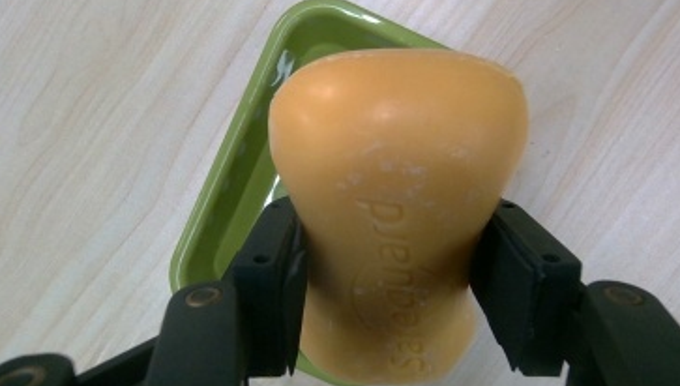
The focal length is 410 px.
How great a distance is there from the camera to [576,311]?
0.07 meters

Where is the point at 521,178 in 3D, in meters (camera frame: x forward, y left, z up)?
(0.179, -0.081, 0.006)

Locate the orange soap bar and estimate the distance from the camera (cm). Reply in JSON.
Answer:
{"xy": [396, 201], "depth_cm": 7.5}

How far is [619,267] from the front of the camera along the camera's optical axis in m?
0.18

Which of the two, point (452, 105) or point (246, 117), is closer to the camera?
point (452, 105)

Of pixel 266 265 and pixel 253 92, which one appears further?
pixel 253 92

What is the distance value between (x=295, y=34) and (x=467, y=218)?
4.04 inches

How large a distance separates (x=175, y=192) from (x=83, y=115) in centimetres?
5.3

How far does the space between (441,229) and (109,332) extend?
17.1 cm

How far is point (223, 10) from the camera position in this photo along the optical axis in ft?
0.60

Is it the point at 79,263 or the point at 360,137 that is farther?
the point at 79,263

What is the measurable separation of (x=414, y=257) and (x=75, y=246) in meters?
0.17

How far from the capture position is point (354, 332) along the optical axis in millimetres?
91

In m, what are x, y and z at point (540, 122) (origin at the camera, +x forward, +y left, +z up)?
(0.179, -0.089, 0.031)

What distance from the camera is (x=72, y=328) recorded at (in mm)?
184

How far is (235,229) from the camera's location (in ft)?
0.55

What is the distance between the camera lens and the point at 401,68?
0.07 m

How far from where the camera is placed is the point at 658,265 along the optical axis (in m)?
0.18
